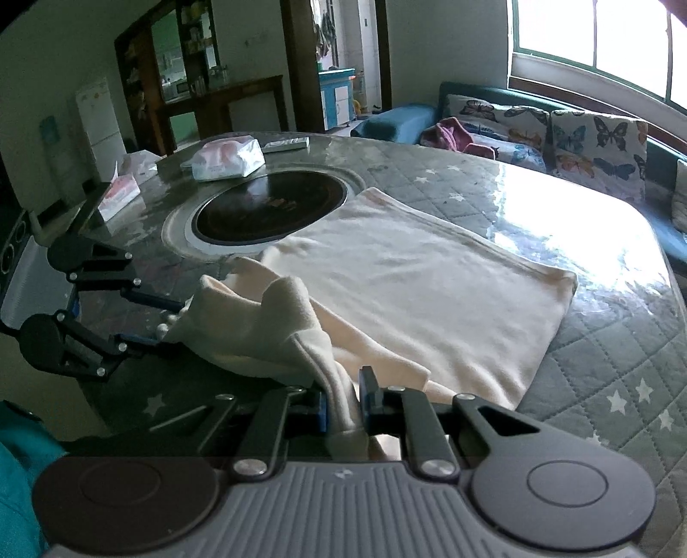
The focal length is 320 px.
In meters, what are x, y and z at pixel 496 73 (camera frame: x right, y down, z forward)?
(0.952, -1.417, 1.470)

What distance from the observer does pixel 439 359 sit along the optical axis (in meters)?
0.223

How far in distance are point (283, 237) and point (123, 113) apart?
5049 millimetres

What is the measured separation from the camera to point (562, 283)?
0.271m

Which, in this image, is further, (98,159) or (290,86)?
(98,159)

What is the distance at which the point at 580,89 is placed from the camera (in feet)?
5.048

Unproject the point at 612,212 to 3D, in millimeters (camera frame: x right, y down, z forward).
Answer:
(468, -150, 396)

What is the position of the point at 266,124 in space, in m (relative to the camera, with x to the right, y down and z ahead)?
(-0.719, -1.583, 2.531)

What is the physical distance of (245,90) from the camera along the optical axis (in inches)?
82.01

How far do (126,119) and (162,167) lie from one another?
4.447 meters

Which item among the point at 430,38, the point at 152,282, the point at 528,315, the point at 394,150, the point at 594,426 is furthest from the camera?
the point at 430,38

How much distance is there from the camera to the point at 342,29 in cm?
334.2

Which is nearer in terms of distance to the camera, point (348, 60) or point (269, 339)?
point (269, 339)

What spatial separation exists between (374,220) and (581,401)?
302 millimetres

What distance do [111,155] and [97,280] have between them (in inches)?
174.51

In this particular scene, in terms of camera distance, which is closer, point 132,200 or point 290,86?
point 132,200

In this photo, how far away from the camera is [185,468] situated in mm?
53

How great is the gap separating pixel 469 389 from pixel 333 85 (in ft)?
11.972

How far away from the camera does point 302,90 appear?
2275 millimetres

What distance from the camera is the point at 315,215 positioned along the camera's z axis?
0.423 meters

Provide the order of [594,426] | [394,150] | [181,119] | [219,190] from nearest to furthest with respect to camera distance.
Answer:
[594,426]
[219,190]
[394,150]
[181,119]

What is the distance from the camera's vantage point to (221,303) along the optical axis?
7.45 inches

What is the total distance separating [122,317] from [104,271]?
0.088 metres
